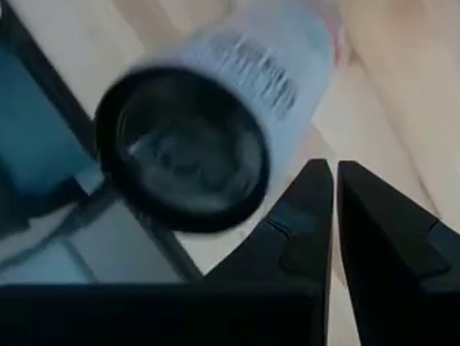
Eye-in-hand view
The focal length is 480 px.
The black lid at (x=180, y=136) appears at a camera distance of 13.9 centimeters.
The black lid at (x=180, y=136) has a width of 5.4 centimeters.
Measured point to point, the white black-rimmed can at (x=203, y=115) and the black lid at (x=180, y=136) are 1.1 centimeters apart.
